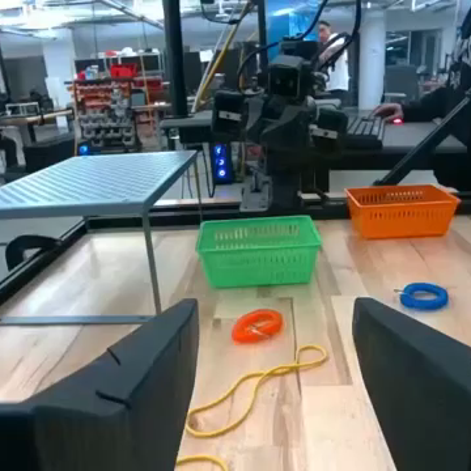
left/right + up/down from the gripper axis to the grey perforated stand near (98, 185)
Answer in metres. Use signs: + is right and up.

[-0.175, -0.052]

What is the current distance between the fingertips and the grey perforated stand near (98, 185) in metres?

0.424

